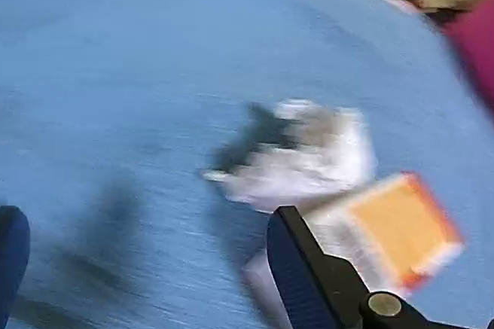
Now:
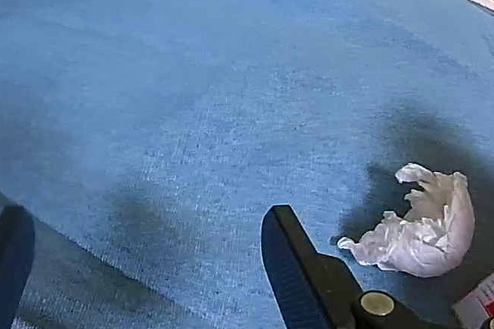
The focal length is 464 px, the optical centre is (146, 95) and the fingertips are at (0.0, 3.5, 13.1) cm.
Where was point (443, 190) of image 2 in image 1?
[328, 125]
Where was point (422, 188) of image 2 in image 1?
[304, 123]
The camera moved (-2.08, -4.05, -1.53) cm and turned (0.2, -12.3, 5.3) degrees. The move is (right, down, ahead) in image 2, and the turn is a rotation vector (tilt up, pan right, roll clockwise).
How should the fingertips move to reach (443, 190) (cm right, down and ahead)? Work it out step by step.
Match in image 1: (328, 125)
Lens distortion: too large to triangulate
Estimated depth: about 18.8 cm
Right of the camera: about 14.4 cm
Down from the camera: about 4.6 cm
Offset = (right, down, depth) - fingertips = (14.4, 4.6, 18.8) - (0.0, 3.5, 13.1) = (14.4, 1.1, 5.7) cm
Between the fingers? no
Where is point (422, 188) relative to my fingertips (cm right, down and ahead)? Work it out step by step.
Match in image 1: (304, 123)
Lens distortion: too large to triangulate
Estimated depth: about 20.1 cm
Right of the camera: about 14.0 cm
Down from the camera: about 4.7 cm
Offset = (right, down, depth) - fingertips = (14.0, 4.7, 20.1) - (0.0, 3.5, 13.1) = (14.0, 1.2, 7.0) cm
Between the fingers? no
